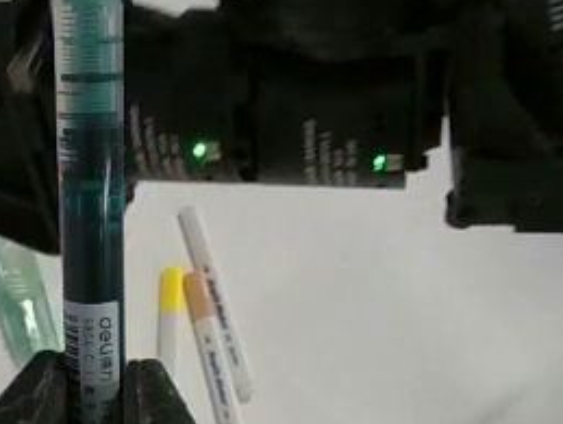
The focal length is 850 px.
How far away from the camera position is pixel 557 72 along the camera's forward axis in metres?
0.265

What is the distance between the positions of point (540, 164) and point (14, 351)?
0.265 meters

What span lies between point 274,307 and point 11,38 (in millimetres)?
312

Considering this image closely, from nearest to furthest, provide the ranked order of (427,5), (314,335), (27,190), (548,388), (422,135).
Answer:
1. (427,5)
2. (422,135)
3. (27,190)
4. (314,335)
5. (548,388)

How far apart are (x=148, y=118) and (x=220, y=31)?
0.035 metres

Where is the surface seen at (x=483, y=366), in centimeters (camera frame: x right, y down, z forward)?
(14.4, 11.3, 64.2)

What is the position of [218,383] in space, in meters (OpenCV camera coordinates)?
(-0.036, 0.097, 0.474)

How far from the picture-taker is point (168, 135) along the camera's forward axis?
11.01 inches

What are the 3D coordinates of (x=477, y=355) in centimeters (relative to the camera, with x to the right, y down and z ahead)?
(14.0, 10.6, 64.4)

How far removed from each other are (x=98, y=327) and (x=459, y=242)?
60.2 cm

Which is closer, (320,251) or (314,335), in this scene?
(314,335)

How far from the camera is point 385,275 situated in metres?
0.626

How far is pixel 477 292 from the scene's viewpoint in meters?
0.684

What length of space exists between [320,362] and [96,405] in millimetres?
420

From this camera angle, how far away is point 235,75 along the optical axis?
27.2cm

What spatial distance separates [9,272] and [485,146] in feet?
0.845

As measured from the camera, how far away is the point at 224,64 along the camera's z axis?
0.273 m

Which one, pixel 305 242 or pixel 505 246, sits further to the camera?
pixel 505 246

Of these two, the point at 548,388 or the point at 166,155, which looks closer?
the point at 166,155

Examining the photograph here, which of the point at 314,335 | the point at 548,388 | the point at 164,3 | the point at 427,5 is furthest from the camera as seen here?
the point at 548,388

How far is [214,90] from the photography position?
27.3 centimetres

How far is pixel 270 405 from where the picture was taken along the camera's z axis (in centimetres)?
49.5

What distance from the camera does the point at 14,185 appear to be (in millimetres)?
321
